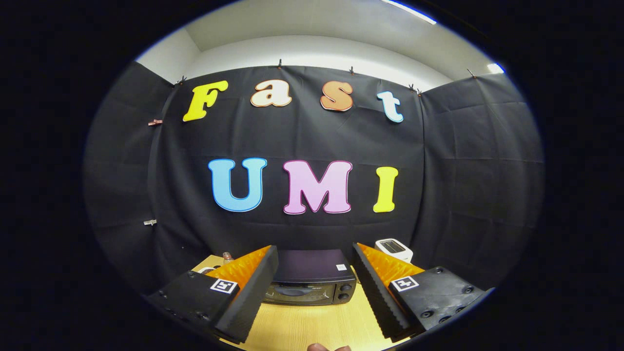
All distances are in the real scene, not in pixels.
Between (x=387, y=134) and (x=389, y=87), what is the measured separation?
0.460 metres

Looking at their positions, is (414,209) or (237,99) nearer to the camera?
(237,99)

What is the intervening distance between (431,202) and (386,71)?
3.860 ft

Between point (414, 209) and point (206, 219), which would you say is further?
point (414, 209)

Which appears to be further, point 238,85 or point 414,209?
point 414,209

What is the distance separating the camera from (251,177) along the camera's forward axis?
74.1 centimetres

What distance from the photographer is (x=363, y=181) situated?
83.0 cm

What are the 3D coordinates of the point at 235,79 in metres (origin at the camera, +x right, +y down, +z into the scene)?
(-0.507, -0.703, 0.689)

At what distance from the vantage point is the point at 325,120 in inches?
31.03

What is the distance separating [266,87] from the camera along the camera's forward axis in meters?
0.733

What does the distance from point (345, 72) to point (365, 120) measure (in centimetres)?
43.4

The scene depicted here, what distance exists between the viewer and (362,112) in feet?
2.708

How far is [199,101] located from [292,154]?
751 millimetres

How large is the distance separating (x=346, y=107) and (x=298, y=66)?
45.6cm

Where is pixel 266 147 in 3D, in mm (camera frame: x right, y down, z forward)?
(-249, -173, 748)

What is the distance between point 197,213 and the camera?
0.685m

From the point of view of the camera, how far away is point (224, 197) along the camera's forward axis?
72.1 cm

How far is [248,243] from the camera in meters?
0.742

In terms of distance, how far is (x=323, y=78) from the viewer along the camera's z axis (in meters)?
0.772

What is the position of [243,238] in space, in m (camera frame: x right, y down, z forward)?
(-0.407, 0.388, 0.739)

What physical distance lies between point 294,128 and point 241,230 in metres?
0.680
